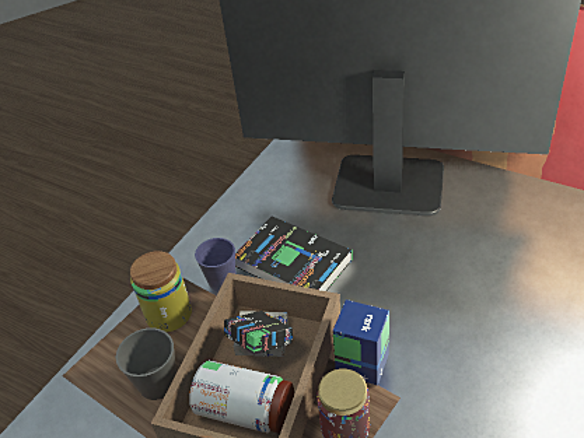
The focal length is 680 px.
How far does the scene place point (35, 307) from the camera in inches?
85.67

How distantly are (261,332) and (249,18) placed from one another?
55.8cm

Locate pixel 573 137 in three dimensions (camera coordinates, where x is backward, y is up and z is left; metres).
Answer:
(-1.297, 0.155, -0.538)

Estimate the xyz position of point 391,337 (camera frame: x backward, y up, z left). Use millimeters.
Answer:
(-1147, -201, -168)

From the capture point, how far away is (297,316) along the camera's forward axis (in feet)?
3.909

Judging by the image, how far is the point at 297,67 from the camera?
1.268 metres

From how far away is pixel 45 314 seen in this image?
2.151m

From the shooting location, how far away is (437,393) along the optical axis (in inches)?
41.84

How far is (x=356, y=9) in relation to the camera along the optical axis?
3.811ft

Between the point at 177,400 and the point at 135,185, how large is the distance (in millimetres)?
1644

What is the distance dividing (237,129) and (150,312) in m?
1.694

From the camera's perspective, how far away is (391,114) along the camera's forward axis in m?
1.263

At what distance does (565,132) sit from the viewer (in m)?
1.299

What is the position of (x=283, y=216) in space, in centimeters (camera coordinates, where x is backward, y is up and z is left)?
(-138.8, 0.6, 1.7)

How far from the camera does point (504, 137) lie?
1.279 metres
